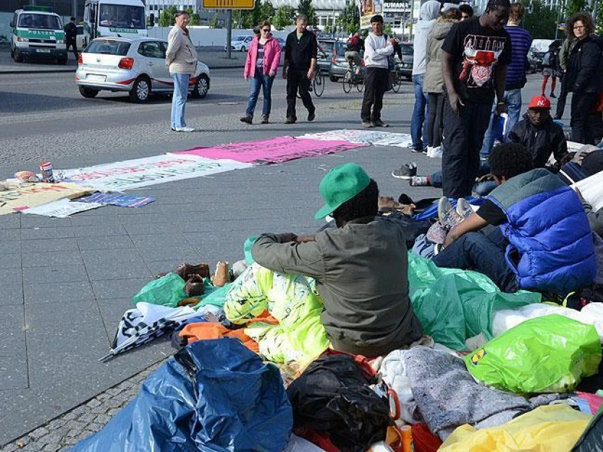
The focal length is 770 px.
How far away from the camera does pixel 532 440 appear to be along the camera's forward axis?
267cm

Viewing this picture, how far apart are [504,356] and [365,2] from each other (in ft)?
120

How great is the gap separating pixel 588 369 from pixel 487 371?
1.53ft

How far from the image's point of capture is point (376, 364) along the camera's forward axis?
3709 mm

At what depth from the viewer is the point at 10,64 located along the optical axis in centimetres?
2763

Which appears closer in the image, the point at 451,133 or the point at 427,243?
the point at 427,243

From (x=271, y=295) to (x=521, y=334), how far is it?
1.28 metres

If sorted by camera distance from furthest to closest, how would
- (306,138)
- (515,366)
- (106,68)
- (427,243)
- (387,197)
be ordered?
(106,68)
(306,138)
(387,197)
(427,243)
(515,366)

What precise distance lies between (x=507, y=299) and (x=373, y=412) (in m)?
1.62

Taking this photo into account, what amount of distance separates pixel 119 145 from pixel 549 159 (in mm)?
5881

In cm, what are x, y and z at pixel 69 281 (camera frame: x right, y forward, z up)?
(-159, 524, -38)

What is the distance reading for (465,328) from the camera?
14.0ft

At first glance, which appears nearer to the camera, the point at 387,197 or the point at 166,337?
the point at 166,337

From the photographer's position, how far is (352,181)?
11.9 feet

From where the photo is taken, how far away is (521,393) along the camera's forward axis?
349cm

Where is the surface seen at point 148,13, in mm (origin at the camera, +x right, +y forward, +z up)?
(-14707, 73613, 20399)

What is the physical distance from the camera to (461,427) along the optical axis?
10.0 ft

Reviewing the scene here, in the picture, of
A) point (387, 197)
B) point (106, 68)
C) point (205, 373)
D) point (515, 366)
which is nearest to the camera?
point (205, 373)

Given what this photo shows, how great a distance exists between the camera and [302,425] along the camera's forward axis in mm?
3066

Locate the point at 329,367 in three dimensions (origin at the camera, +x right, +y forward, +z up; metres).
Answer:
(0.12, 3.30, -0.60)

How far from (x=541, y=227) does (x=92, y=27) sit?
28383 mm

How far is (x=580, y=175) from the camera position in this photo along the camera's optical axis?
7.10 m
